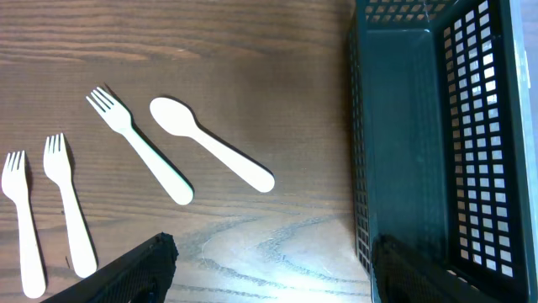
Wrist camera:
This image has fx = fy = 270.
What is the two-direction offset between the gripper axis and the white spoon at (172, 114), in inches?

left by 4.3 inches / down by 0.9 inches

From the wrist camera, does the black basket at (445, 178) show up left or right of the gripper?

right

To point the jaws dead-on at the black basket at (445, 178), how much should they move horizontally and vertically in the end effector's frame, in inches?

right by 7.5 inches / down by 3.3 inches

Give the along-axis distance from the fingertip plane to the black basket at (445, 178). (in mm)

approx. 183 millimeters

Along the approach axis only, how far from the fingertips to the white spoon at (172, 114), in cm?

approx. 22.1 centimeters

